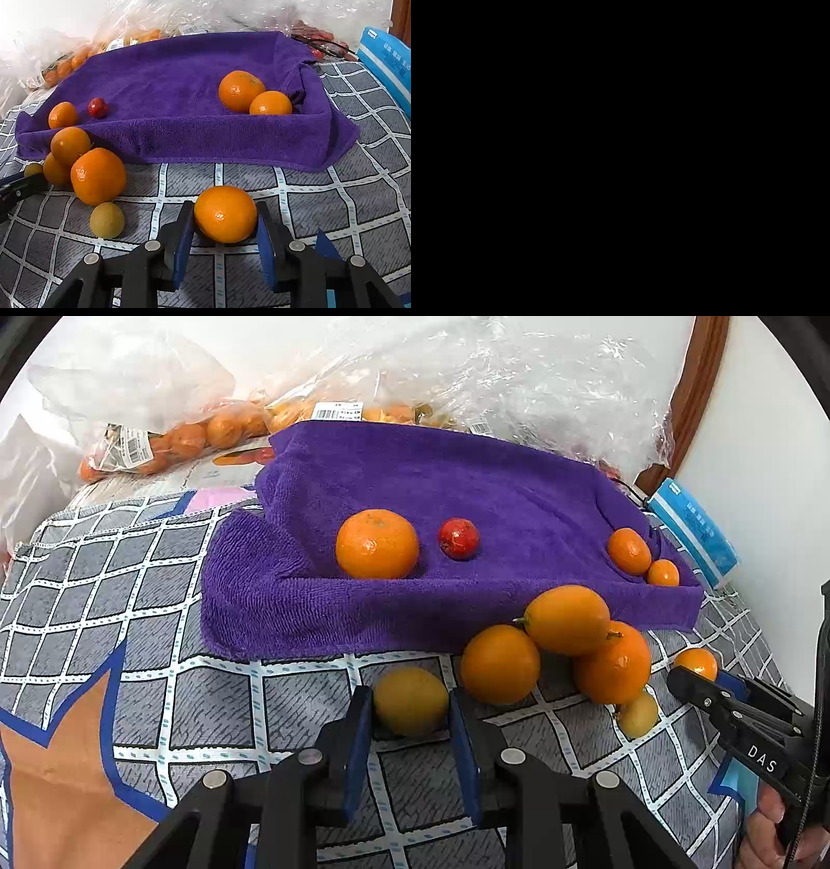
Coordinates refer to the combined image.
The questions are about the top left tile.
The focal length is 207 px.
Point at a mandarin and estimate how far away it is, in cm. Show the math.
Position in the image: (224, 213)
Endpoints: (194, 214), (257, 214)
Size in pixels = 257 − 194 = 63 px
True size ≈ 3.3 cm
Depth = focal length × true size / size in pixels = 207 × 3.3 / 63 = 10.8 cm
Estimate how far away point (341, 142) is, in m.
0.14
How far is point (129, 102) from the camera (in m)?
0.22
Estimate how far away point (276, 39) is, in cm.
25.0
